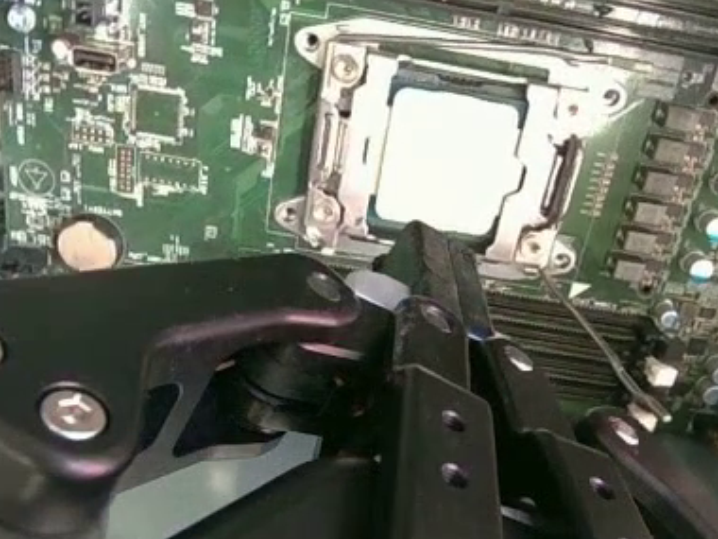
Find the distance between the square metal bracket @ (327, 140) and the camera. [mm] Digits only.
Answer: 240
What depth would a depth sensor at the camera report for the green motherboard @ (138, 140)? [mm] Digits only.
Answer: 250
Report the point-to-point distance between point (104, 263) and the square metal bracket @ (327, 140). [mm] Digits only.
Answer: 90
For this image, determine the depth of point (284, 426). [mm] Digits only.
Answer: 109
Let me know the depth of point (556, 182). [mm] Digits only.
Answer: 243
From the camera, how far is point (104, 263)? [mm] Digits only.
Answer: 262
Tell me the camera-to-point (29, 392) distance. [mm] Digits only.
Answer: 70
